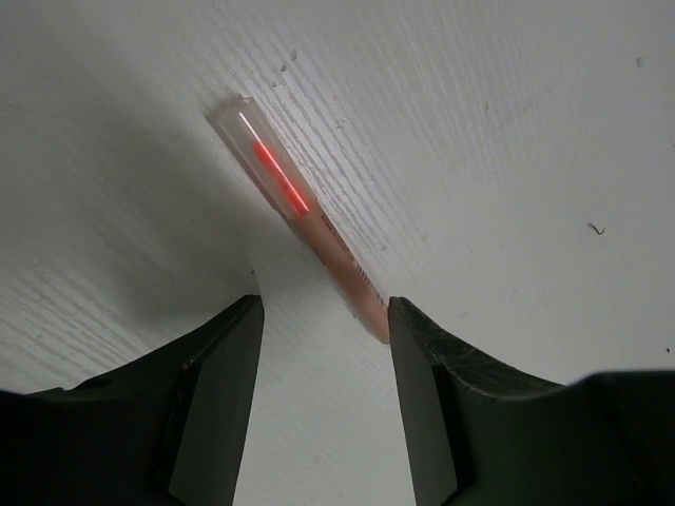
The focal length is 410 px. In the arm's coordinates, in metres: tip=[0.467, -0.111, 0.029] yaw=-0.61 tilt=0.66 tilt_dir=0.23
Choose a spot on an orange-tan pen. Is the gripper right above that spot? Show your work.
Orange-tan pen: pixel (239, 123)
Spot straight below the gripper: (311, 290)
Gap right in the image ~ -0.022 m
Gap up in the image ~ 0.063 m
Image right, in the arm's axes = (cos(yaw), sin(yaw)) = (cos(-0.61), sin(-0.61)) = (0.820, -0.573)
Image up, in the arm's axes = (-sin(yaw), cos(yaw)) = (0.573, 0.820)
Move = gap right * image right + gap up * image up = -0.022 * (0.820, -0.573) + 0.063 * (0.573, 0.820) = (0.018, 0.064) m
Goal = tip + move = (0.467, -0.111) + (0.018, 0.064) = (0.485, -0.047) m
Length of the move = sqrt(0.018**2 + 0.064**2) = 0.066 m
Lined up (within 0.02 m)? 0.066 >= 0.02, so no
